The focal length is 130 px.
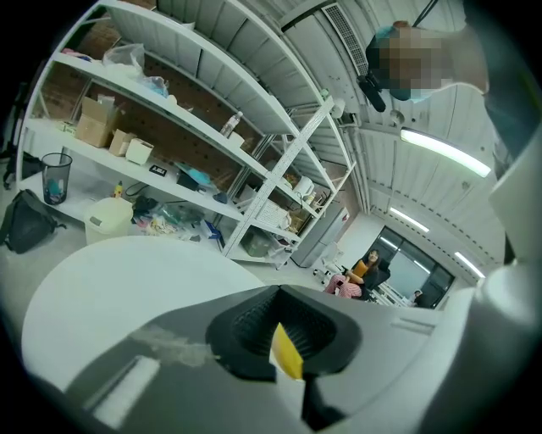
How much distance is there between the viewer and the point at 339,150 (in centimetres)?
135.1

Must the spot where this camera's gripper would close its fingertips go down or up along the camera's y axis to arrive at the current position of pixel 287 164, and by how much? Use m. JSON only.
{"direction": "up", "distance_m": 0.510}

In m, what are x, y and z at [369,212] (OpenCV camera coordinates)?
(3.381, -0.262, 3.900)

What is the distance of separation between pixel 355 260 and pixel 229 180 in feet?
15.843

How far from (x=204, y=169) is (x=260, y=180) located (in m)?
0.674

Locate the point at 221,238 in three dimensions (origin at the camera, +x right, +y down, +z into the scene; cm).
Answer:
(-57.3, 20.7, 133.6)

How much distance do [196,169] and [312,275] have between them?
8.515ft

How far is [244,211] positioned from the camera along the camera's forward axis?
1168mm

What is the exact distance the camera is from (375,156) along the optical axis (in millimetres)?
2066

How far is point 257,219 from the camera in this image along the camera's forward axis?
3.780 feet

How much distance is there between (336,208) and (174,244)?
2.464 metres

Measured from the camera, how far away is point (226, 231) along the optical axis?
4.898ft

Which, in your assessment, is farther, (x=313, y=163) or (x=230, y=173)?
(x=230, y=173)

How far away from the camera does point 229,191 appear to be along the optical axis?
1.401 meters

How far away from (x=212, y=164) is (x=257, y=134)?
2.023 ft

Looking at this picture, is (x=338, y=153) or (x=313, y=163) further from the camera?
(x=338, y=153)

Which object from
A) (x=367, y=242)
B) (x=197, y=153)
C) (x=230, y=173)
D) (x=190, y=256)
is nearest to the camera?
(x=190, y=256)

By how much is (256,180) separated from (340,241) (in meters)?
4.377

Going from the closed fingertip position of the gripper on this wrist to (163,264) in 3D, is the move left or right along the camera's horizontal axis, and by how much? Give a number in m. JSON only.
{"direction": "left", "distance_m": 0.235}

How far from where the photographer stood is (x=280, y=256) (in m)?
1.634

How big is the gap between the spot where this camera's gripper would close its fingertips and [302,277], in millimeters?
2240

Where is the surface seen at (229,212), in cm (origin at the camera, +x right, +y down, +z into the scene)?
(-33.8, -5.7, 95.5)

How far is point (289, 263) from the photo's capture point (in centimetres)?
227.6

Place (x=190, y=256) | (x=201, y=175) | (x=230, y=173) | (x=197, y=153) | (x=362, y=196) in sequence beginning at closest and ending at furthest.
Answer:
(x=190, y=256) → (x=201, y=175) → (x=197, y=153) → (x=230, y=173) → (x=362, y=196)

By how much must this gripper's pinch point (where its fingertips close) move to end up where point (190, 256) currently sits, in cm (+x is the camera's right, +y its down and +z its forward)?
(-21.2, 3.7, 16.7)

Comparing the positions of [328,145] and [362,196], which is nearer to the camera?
[328,145]

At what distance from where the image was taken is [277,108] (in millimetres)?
711
